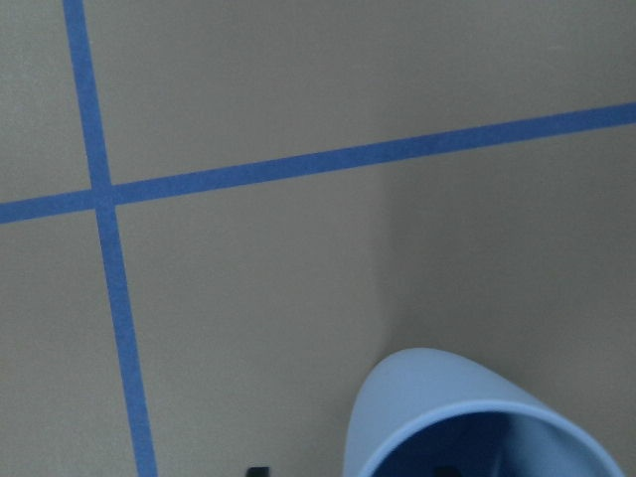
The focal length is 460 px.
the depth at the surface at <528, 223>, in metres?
The depth is 0.221 metres.

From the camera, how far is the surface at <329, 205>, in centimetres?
I'd say 22.5 centimetres.

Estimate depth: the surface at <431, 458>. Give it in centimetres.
Depth: 22.4 centimetres.

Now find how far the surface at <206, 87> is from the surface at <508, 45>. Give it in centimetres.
They're about 14.6 centimetres apart.

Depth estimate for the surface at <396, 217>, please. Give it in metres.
Maybe 0.224 metres.

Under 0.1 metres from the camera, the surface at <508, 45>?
no

